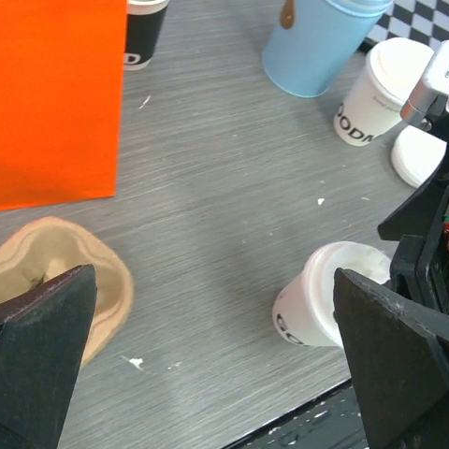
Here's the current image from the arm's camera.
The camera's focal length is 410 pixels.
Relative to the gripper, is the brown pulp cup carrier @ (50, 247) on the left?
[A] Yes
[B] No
A
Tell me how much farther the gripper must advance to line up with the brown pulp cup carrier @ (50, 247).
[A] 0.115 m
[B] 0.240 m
A
